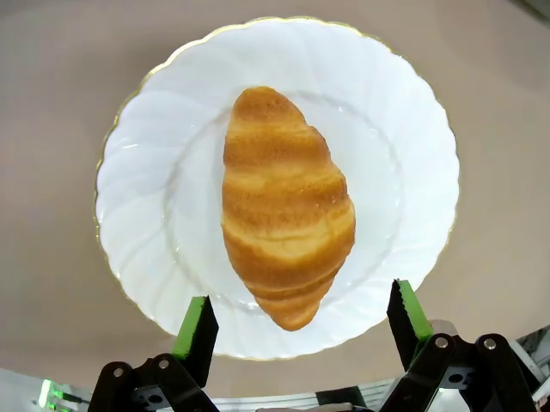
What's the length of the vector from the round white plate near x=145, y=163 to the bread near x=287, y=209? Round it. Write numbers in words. eight centimetres
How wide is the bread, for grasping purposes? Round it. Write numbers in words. seven centimetres
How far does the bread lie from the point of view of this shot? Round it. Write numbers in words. thirteen centimetres
